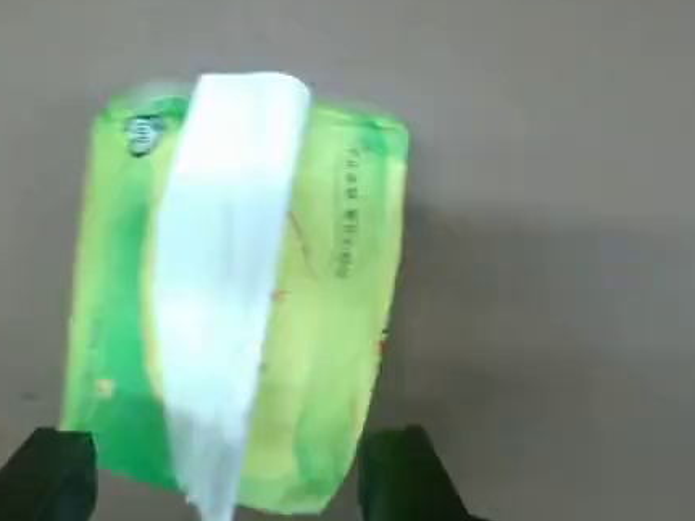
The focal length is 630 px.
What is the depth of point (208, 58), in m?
0.248
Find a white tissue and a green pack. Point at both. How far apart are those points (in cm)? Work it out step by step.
White tissue: pixel (236, 160), depth ≈ 17.7 cm
Green pack: pixel (342, 236), depth ≈ 19.3 cm
Difference in the image plane ≈ 3.8 cm
Depth difference = 19.3 - 17.7 = 1.6 cm
Distance = sqrt(difference in the image plane^2 + depth difference^2) = sqrt(3.8^2 + 1.6^2) = 4.1 cm
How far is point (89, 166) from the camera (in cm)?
21.0
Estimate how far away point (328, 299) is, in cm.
19.2
